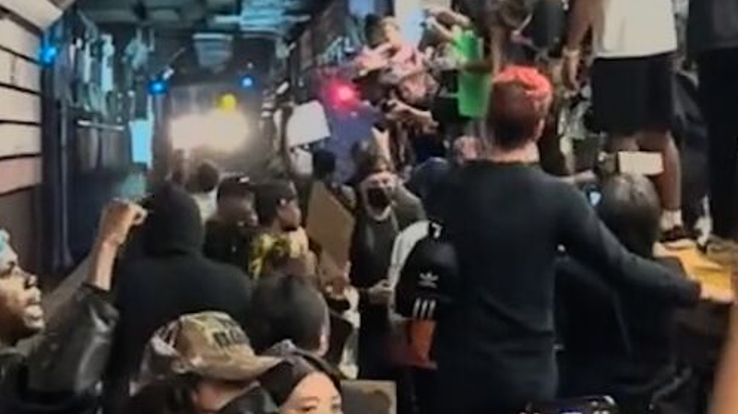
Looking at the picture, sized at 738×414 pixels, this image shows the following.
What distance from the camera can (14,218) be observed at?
626 inches

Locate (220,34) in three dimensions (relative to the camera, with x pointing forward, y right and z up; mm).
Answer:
(47871, -3131, 3643)

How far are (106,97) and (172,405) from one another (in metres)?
27.8

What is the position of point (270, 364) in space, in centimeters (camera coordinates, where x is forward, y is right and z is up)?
(367, -16, -26)

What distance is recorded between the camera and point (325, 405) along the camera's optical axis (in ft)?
10.1

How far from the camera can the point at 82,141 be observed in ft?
77.4

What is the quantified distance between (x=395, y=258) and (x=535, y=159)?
1.56 meters

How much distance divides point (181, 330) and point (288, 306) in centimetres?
125

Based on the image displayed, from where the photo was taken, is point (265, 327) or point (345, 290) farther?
point (345, 290)

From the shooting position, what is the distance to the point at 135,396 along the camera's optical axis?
12.1 ft

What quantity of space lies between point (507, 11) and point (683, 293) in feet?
14.7

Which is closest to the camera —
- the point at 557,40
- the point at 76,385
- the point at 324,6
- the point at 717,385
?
the point at 717,385

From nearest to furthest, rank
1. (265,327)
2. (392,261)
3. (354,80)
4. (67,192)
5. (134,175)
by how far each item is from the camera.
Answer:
(265,327) < (392,261) < (354,80) < (67,192) < (134,175)

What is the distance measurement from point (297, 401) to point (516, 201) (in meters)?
2.37

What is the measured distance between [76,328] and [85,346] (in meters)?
0.07

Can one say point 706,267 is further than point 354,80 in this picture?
No

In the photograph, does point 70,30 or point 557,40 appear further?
point 70,30

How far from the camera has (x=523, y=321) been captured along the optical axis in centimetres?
545

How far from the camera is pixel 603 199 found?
6352 millimetres

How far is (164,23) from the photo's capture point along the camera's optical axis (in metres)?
40.1

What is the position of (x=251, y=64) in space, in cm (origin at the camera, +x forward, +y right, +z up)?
(5239, -271, 330)

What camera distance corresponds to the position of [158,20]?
38.3 m

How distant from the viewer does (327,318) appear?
222 inches
